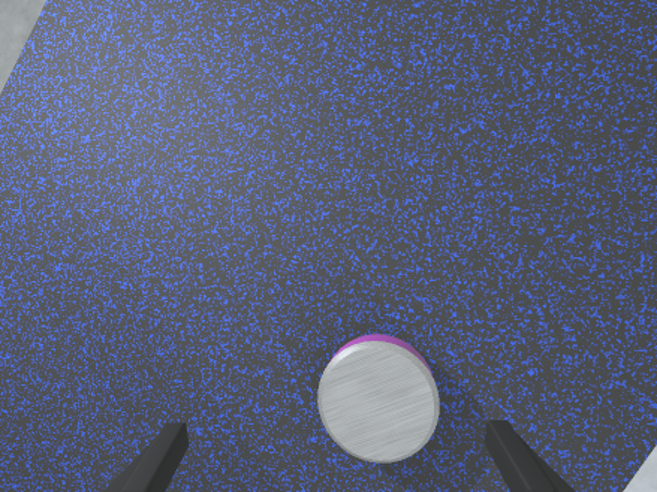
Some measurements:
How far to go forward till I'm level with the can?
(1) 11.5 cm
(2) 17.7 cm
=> (1)
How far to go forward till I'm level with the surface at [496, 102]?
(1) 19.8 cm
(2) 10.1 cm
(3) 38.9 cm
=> (1)
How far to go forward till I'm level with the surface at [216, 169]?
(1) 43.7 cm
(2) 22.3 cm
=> (2)
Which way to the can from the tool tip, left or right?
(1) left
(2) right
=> (2)
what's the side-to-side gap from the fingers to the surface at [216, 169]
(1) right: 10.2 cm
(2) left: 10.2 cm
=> (2)
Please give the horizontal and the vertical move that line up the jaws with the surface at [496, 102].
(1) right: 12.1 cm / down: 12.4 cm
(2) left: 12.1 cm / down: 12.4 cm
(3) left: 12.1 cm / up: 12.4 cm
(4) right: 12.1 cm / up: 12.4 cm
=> (4)
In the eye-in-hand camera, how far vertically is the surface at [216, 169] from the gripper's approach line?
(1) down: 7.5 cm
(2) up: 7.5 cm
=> (2)
